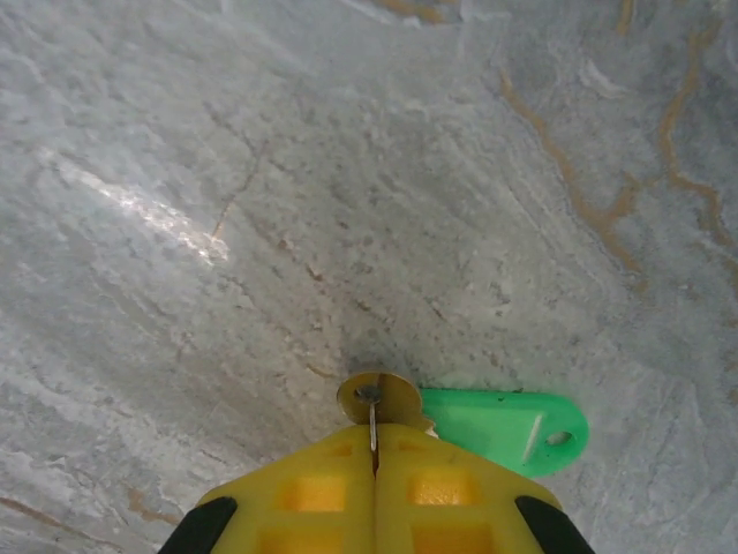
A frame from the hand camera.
Checking the spot at pixel <61, 147> against the spot at pixel <466, 388>, the one with less depth is the spot at pixel <61, 147>.
The spot at pixel <418, 436> is at a depth of 8.4 cm.
The spot at pixel <182, 128> lies at a distance from the spot at pixel <418, 436> of about 6.7 cm.
The spot at pixel <182, 128> sits 7.0 cm from the camera.
Relative to the camera, the spot at pixel <502, 389> sits at a depth of 9.2 cm.
